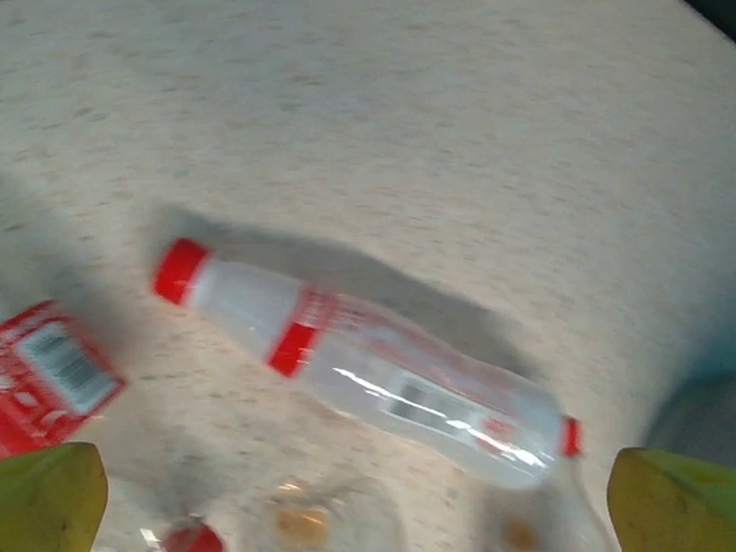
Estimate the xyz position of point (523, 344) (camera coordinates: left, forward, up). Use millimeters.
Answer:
(-95, 323, -42)

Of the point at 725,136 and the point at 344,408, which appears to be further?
the point at 725,136

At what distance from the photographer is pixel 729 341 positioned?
39.3 centimetres

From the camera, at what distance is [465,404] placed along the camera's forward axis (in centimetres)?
23.9

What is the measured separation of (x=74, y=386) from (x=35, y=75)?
151 millimetres

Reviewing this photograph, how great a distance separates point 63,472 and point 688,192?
43.2cm

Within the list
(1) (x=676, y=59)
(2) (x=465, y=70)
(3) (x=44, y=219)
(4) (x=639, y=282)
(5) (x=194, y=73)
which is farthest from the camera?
(1) (x=676, y=59)

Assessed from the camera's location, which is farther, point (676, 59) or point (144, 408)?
point (676, 59)

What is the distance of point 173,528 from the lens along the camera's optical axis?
0.700 feet

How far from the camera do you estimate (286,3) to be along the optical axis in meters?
0.287

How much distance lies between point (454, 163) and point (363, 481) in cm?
19.0

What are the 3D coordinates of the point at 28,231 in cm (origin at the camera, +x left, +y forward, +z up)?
(15.3, 22.9, 2.0)

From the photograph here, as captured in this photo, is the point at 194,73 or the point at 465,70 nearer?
the point at 194,73

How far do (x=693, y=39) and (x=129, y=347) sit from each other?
0.456 m

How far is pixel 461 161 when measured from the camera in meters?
0.320

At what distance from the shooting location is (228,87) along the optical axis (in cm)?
27.0

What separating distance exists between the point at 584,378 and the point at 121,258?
283mm

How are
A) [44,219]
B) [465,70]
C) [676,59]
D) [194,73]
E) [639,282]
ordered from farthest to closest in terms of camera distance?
[676,59] → [639,282] → [465,70] → [194,73] → [44,219]

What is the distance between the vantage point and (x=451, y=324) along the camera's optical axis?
306mm

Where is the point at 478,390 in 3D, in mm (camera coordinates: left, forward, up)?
(-51, 245, -53)

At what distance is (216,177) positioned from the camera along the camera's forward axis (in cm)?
26.3

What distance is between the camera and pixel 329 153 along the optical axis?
0.288 m

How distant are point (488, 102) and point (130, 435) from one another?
0.277m
